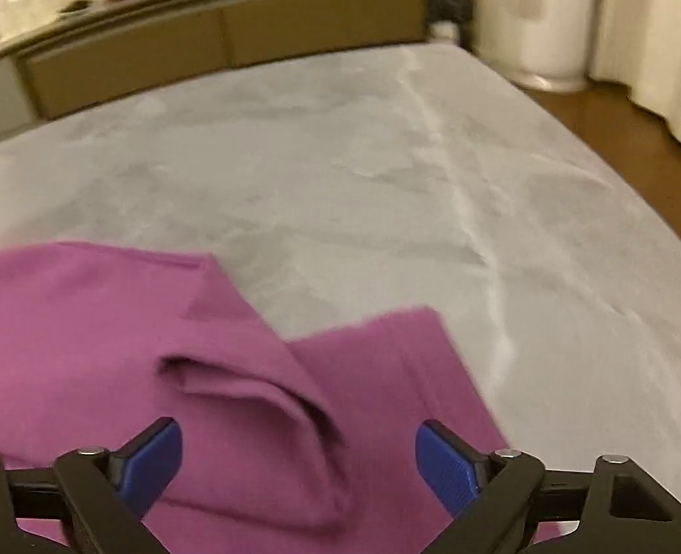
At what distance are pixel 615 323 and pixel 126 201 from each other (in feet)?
0.996

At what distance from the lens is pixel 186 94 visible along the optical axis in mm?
430

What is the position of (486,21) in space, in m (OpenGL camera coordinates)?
(0.519, 0.896, -1.501)

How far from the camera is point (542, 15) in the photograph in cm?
136.5

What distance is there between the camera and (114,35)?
1.063m

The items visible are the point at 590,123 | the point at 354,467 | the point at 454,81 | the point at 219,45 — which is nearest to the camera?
the point at 354,467

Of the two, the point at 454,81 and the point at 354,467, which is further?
the point at 454,81

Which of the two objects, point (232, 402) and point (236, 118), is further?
point (236, 118)

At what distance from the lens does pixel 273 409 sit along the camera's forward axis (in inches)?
6.15

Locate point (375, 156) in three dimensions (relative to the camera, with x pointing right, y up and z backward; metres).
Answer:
(0.024, 0.081, -0.322)

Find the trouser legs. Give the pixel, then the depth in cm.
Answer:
(39, 321), 22.3 cm

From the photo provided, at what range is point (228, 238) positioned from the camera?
10.63 inches

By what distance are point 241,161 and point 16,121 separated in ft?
3.968

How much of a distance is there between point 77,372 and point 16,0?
140.1cm

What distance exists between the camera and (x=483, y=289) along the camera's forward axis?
0.761 feet

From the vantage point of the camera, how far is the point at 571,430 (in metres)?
0.176

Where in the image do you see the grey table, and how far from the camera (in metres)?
[420, 197], 0.286 metres

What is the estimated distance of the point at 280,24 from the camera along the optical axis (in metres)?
1.192

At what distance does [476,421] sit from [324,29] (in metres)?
1.300
